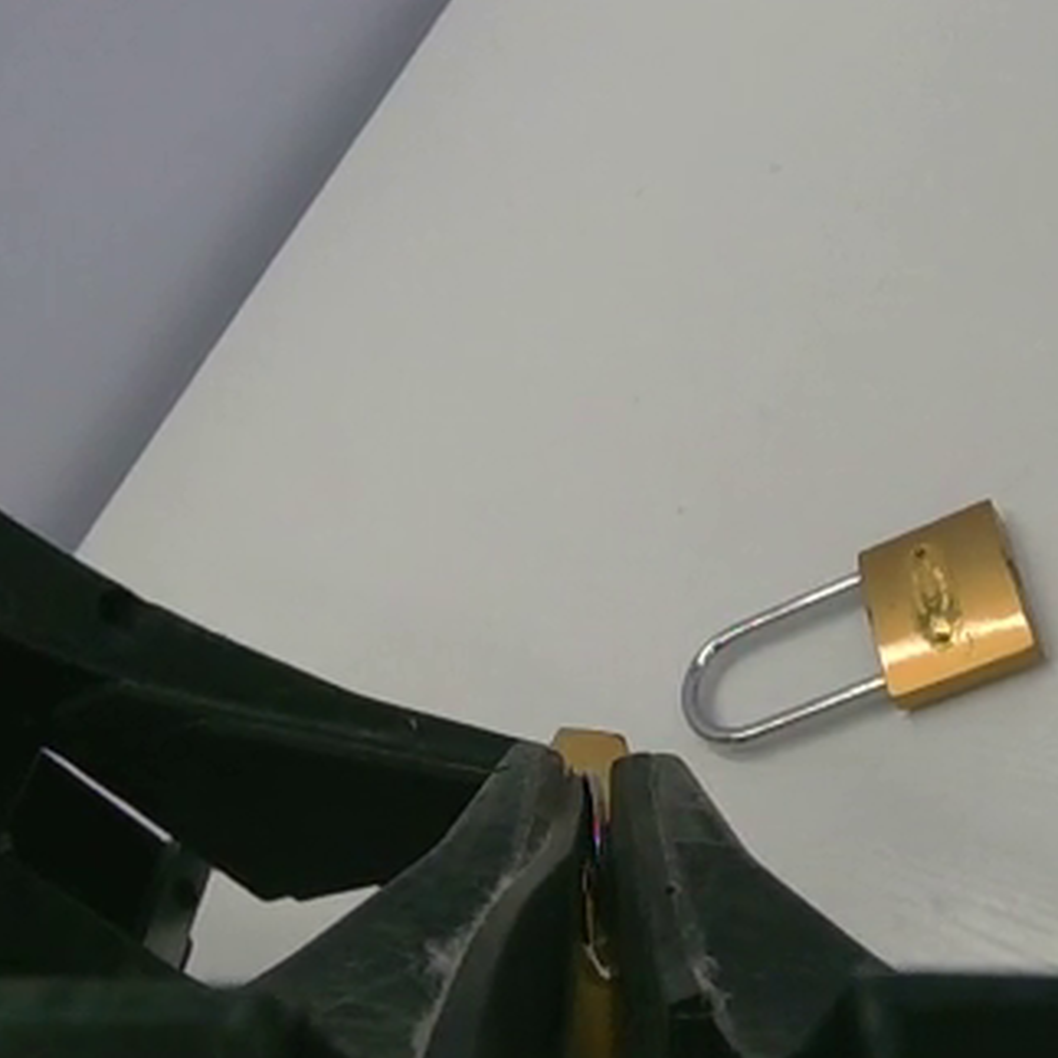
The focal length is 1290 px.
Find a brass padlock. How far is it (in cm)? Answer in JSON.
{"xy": [941, 591], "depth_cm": 38.3}
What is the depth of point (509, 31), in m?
0.776
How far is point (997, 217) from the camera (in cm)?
47.0
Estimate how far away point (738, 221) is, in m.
0.555
